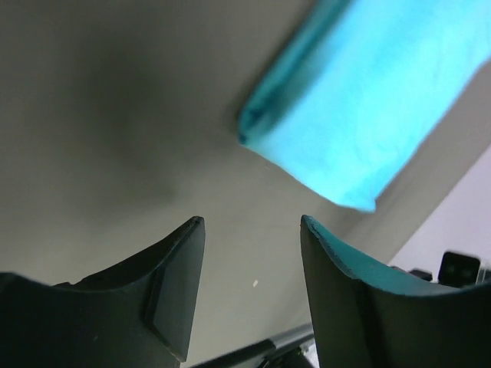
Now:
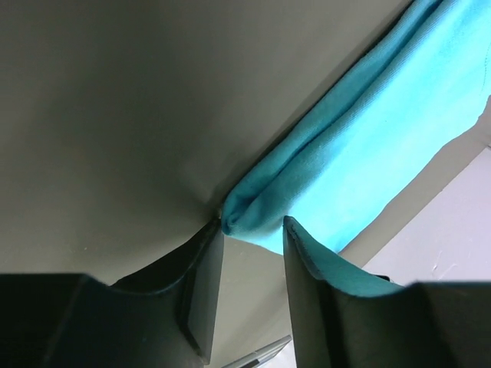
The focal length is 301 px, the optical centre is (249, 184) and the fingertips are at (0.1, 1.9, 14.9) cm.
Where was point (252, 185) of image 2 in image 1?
[262, 97]
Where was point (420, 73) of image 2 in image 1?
out of view
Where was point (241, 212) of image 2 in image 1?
[254, 124]
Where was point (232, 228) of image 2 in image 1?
[247, 135]
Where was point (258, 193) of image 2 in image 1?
[268, 104]
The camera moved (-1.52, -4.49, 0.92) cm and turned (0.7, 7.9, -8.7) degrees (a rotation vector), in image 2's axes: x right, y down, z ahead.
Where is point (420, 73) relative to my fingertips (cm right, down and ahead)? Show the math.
Same point in image 1: out of view, so can't triangulate
Estimated depth: about 15.2 cm
Right of the camera = (x - centre x) * depth / focal length = (420 - 249) * 15.2 / 301 = 8.6 cm
Down from the camera = (y - centre y) * depth / focal length = (73 - 184) * 15.2 / 301 = -5.6 cm
From the fingertips = (right, down, depth) - fingertips = (8.6, -5.6, 15.2) - (0.1, 1.9, 14.9) = (8.5, -7.5, 0.3) cm
Between the fingers? no
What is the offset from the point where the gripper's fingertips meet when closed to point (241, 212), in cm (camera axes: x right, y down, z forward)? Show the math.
Same point in image 1: (254, 124)
Lens distortion: small
Corrected for the turn = (254, 124) rotated by (-0.7, -7.9, 8.7) degrees = (221, 126)
Shift in y = 126 - 212 = -86 px
Pixels from centre = 126 - 184 = -58 px
Depth = (focal length * move down - pixels from centre * move ahead) / shift = (301 * (-4.49) - (-58) * 0.92) / (-86) = (-1351.49 - (-53.36)) / (-86) = -1298.13 / (-86) = 15.1 cm
Right of the camera = (x - centre x) * depth / focal length = (241 - 249) * 15.1 / 301 = -0.4 cm
Down from the camera = (y - centre y) * depth / focal length = (212 - 184) * 15.1 / 301 = 1.4 cm
From the fingertips = (right, down, depth) - fingertips = (-0.4, 1.4, 15.1) - (0.1, 1.9, 14.9) = (-0.5, -0.5, 0.2) cm
Between the fingers? yes
